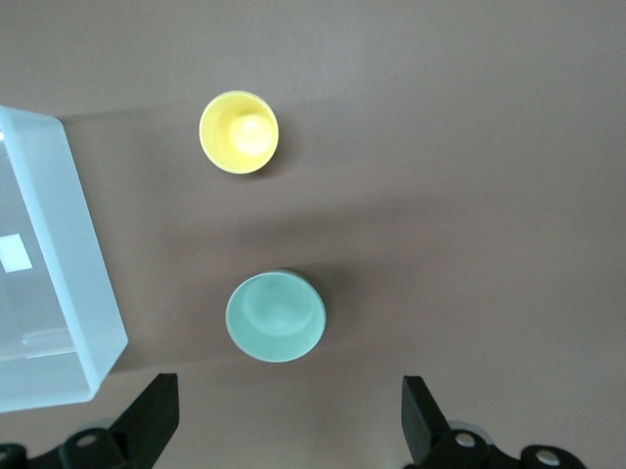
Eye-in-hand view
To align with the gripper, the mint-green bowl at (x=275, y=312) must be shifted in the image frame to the right.
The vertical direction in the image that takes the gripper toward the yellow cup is up.
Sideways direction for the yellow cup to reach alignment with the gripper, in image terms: right.
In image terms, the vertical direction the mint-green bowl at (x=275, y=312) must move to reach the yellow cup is up.
